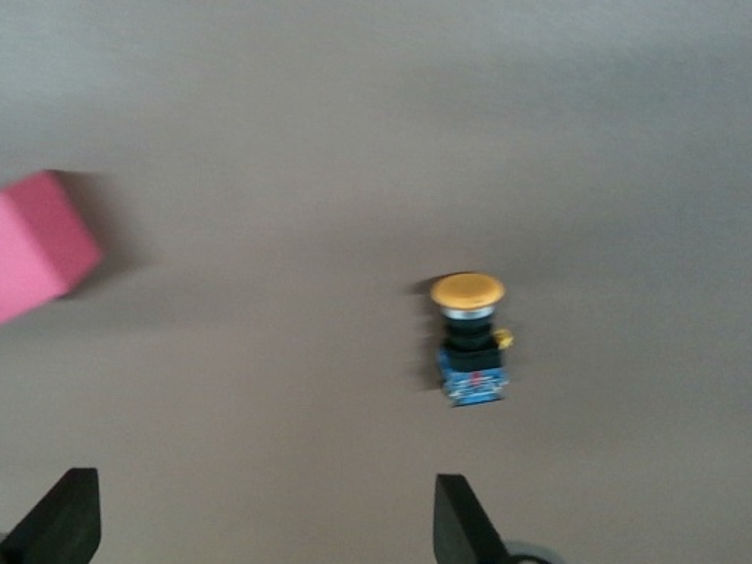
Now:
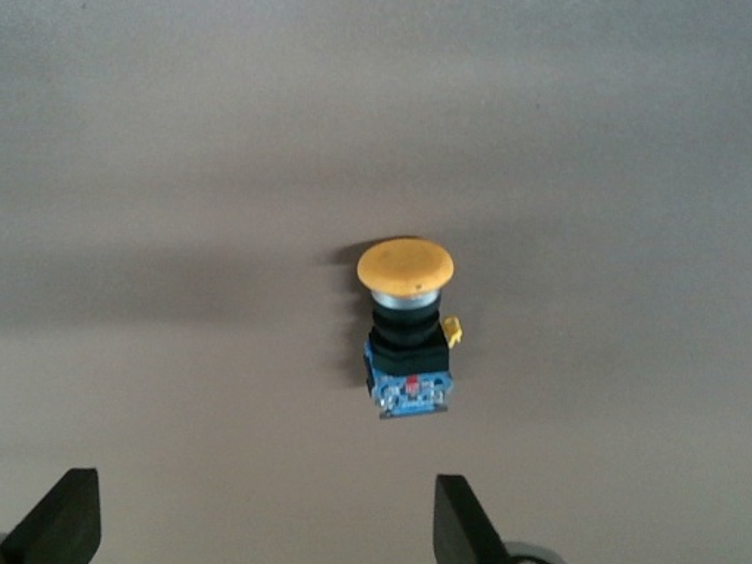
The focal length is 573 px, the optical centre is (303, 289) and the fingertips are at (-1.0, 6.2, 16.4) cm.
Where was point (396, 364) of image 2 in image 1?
[463, 362]
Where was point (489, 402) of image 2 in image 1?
[533, 399]
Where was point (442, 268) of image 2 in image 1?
[495, 290]
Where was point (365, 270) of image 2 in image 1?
[438, 293]
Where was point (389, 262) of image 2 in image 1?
[455, 288]
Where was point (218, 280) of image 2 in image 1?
[331, 308]
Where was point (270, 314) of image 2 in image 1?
[367, 332]
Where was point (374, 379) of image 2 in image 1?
[446, 377]
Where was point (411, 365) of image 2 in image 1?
[474, 363]
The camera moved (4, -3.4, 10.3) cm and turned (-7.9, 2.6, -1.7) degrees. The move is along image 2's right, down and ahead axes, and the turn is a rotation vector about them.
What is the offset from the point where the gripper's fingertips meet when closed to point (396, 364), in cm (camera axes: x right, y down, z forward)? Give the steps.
Match in image 1: (463, 362)
Lens distortion: small
Without the rotation = (463, 362) rotated by (7.9, -2.6, 1.7) degrees = (433, 286)
Shift in y = 286 - 364 = -78 px
Pixels from centre = 286 - 289 = -3 px
Depth = (focal length · move down - pixels from centre · move ahead) / shift = (573 · (-3.4) - (-3) · 10.3) / (-78) = (-1948.2 - (-30.9)) / (-78) = -1917.3 / (-78) = 24.6 cm
Right of the camera = (x - centre x) · depth / focal length = (396 - 303) · 24.6 / 573 = 4.0 cm
Down from the camera = (y - centre y) · depth / focal length = (364 - 289) · 24.6 / 573 = 3.2 cm
Offset = (right, down, depth) - fingertips = (4.0, 3.2, 24.6) - (-1.0, 6.2, 16.4) = (5.0, -3.0, 8.2) cm
Between the fingers? no
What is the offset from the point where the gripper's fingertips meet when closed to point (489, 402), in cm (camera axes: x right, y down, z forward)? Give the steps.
Match in image 1: (533, 399)
Lens distortion: small
Without the rotation = (533, 399) rotated by (7.9, -2.6, 1.7) degrees = (498, 324)
Shift in y = 324 - 402 = -78 px
Pixels from centre = 324 - 289 = 35 px
Depth = (focal length · move down - pixels from centre · move ahead) / shift = (573 · (-3.4) - 35 · 10.3) / (-78) = (-1948.2 - 360.5) / (-78) = -2308.7 / (-78) = 29.6 cm
Right of the camera = (x - centre x) · depth / focal length = (489 - 303) · 29.6 / 573 = 9.6 cm
Down from the camera = (y - centre y) · depth / focal length = (402 - 289) · 29.6 / 573 = 5.8 cm
Offset = (right, down, depth) - fingertips = (9.6, 5.8, 29.6) - (-1.0, 6.2, 16.4) = (10.6, -0.4, 13.2) cm
Between the fingers? no
